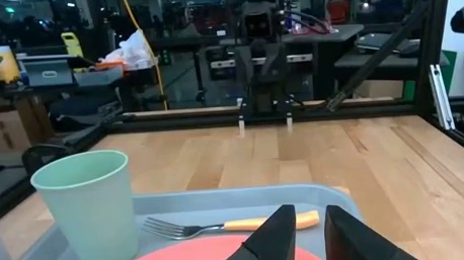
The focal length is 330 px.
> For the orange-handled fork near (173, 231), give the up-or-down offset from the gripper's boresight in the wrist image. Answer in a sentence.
The up/down move of the end effector in its own frame that lines it up with the orange-handled fork near (173, 231) is 6.1 inches down.
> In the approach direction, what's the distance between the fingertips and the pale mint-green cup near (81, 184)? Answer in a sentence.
Measured along the approach axis, the fingertips are short of the pale mint-green cup near (81, 184) by 6.3 inches.
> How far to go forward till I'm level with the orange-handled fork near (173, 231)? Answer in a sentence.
In the pointing direction, the distance still to close between the jaws and the orange-handled fork near (173, 231) is 9.6 inches.
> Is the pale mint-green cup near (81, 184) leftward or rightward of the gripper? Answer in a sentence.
In this image, the pale mint-green cup near (81, 184) sits on the gripper's left.
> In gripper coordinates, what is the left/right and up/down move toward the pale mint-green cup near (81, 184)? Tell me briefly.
It's 7.1 inches left and 2.3 inches down.
